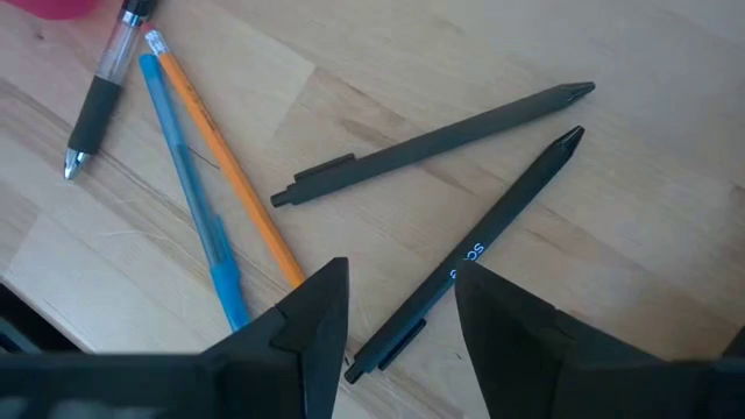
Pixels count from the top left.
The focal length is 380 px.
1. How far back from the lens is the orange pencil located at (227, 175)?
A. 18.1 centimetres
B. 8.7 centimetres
A. 18.1 centimetres
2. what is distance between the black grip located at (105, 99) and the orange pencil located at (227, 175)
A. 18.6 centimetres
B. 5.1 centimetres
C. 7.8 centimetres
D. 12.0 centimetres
C. 7.8 centimetres
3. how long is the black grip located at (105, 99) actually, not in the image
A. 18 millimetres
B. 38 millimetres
B. 38 millimetres
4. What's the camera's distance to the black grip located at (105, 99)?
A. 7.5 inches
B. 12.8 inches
A. 7.5 inches
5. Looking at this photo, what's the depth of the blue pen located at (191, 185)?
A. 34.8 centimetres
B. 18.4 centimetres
B. 18.4 centimetres
